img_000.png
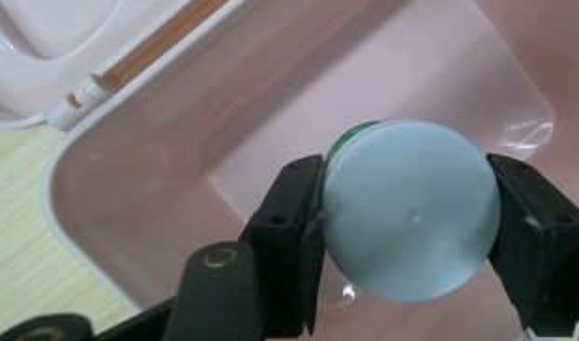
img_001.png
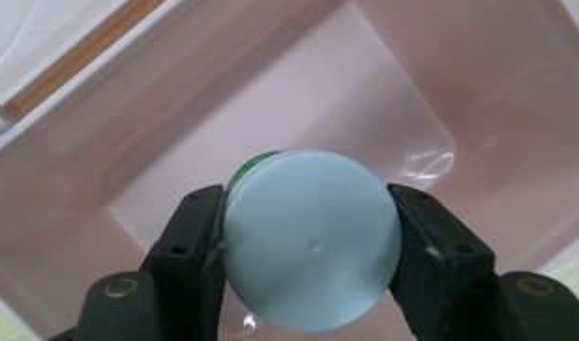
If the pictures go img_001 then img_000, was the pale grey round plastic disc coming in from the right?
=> No
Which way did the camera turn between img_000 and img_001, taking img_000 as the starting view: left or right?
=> Right
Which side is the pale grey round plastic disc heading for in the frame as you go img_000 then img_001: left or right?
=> Left
